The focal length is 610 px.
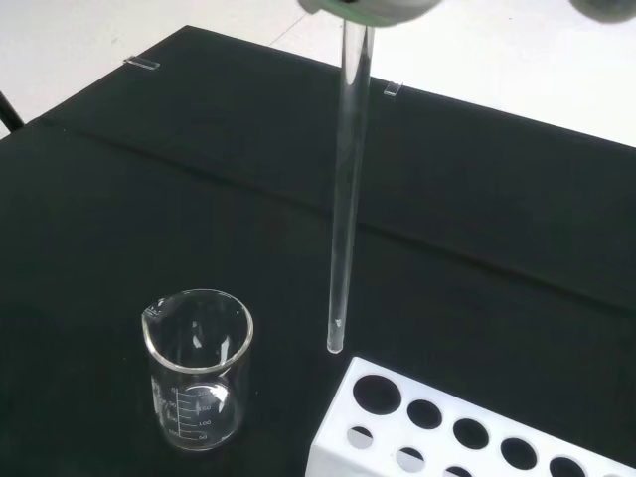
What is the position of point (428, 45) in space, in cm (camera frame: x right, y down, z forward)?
(17.6, -31.7, 99.6)

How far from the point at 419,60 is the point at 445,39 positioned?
105 millimetres

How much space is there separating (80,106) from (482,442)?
0.614m

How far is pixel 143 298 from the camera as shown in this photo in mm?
526

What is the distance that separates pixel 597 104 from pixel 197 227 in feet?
2.091

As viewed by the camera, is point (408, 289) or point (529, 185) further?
point (529, 185)

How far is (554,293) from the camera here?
591 mm

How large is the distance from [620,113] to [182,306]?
75.2 cm

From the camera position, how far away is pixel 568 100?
35.57 inches

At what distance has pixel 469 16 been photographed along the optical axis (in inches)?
43.71

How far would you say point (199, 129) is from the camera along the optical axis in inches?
29.08

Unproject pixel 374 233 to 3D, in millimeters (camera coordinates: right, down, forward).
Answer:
(55, -7, 629)

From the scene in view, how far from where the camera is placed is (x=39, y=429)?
42.5 cm

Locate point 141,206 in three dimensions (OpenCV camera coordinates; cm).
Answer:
(-18.2, -3.4, 61.9)

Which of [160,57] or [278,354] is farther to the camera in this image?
[160,57]

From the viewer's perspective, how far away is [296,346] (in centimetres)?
50.6

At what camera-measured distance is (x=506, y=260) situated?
24.35 inches

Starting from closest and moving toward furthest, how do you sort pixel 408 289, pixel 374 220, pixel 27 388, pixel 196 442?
1. pixel 196 442
2. pixel 27 388
3. pixel 408 289
4. pixel 374 220

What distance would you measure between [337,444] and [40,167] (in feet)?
1.541

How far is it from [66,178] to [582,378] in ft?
1.749

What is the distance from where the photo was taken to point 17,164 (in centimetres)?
64.7

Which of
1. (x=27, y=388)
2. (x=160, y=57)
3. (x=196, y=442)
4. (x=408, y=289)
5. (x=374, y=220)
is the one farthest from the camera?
(x=160, y=57)

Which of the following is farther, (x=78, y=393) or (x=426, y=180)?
(x=426, y=180)
